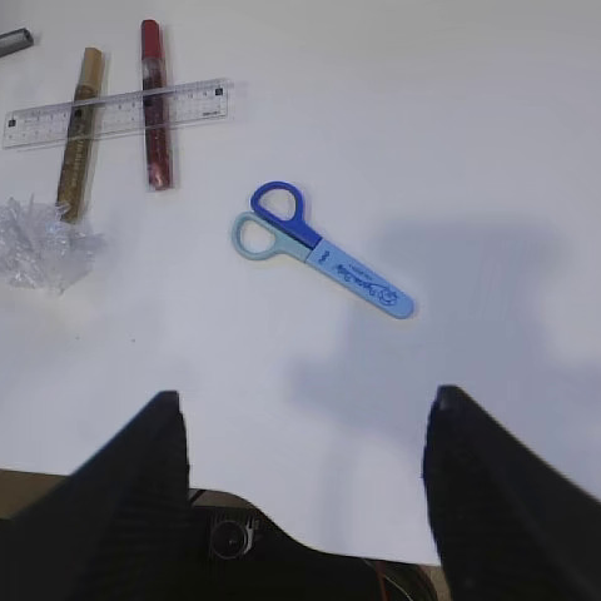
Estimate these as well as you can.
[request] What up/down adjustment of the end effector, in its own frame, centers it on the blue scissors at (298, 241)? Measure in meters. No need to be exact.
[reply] down 0.06 meters
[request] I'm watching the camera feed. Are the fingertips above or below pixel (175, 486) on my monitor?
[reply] above
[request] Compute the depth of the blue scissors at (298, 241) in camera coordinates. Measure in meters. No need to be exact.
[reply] 0.37 meters
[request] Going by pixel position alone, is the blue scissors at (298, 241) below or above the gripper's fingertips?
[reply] above
